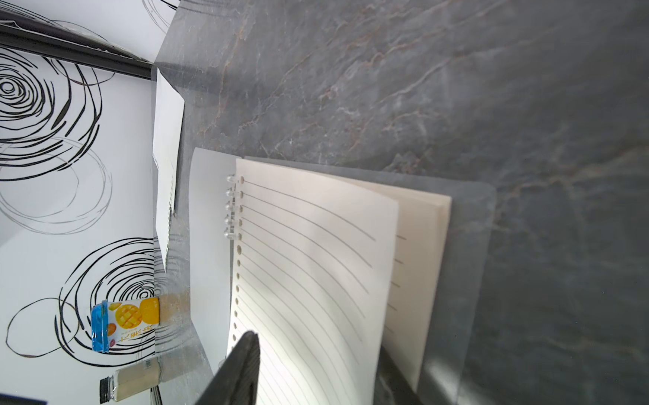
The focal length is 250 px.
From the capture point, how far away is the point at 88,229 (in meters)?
0.55

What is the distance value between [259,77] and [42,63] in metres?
0.67

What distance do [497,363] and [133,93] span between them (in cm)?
78.9

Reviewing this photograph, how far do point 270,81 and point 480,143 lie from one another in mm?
125

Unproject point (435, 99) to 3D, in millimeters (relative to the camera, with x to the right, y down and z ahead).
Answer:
(34, -30, 80)

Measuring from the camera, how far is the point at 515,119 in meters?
0.07

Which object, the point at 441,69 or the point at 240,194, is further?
the point at 240,194

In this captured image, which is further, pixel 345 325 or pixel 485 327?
pixel 345 325

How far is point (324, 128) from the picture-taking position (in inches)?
4.62

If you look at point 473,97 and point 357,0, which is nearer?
point 473,97

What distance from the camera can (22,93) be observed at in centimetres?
46.8

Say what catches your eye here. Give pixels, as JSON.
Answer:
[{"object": "frosted clear cover", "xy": [472, 256]}]

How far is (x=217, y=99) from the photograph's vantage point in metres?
0.22

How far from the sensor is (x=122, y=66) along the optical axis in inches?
21.94

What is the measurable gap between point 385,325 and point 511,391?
0.112ft

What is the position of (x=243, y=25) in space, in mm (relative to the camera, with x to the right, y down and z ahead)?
(-61, -123, 181)

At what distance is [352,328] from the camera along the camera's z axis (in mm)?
99

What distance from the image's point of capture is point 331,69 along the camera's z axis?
0.11m
